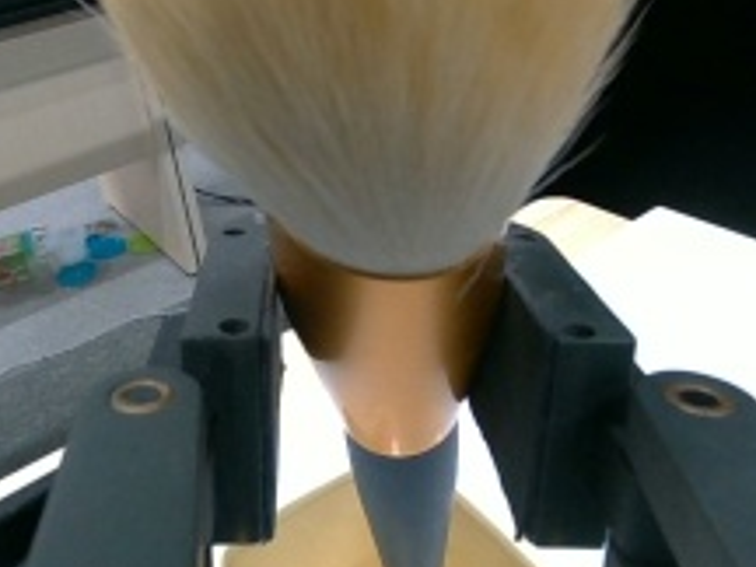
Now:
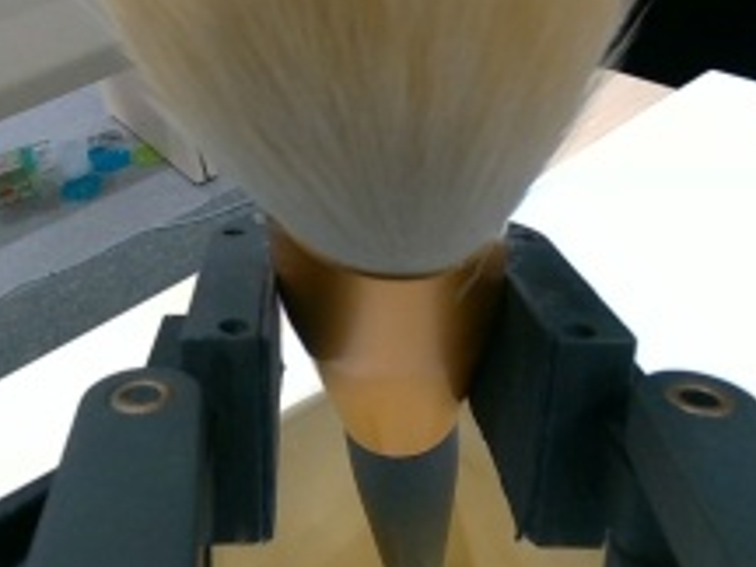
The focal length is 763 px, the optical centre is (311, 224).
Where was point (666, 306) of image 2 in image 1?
hidden
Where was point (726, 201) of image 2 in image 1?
[665, 324]
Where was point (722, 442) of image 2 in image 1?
on the gripper
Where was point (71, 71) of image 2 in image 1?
[77, 164]
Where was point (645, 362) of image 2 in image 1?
hidden
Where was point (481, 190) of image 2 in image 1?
on the gripper
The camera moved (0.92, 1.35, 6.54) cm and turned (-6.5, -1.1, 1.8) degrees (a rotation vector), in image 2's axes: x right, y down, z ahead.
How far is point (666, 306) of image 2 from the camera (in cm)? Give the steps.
In image 1: hidden, so can't triangulate
Depth by eye ≈ 33.3 cm
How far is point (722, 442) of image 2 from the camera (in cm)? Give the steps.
In image 1: it moves with the camera, so can't triangulate
Depth by eye ≈ 6.3 cm
